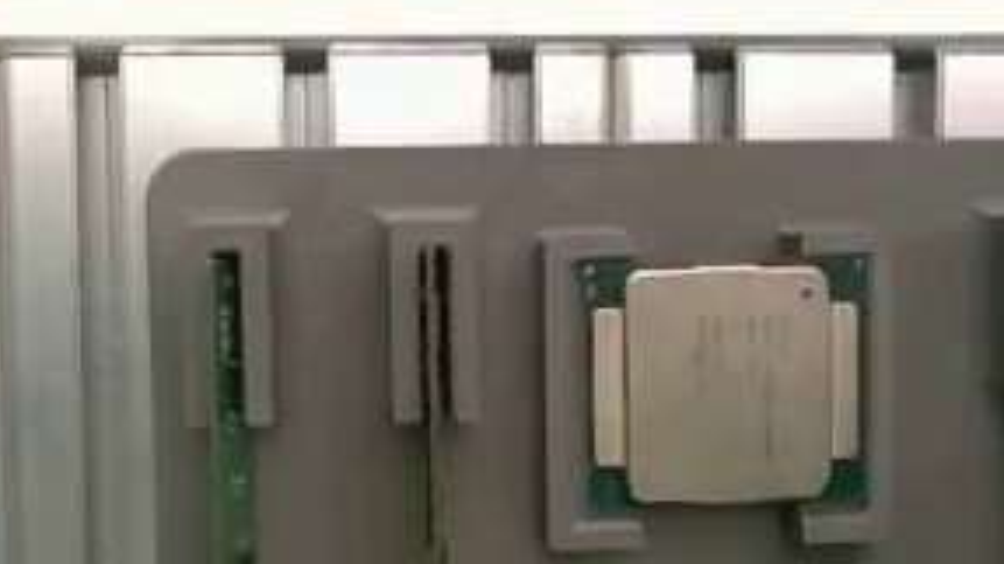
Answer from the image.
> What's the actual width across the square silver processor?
Looks like 3.7cm.
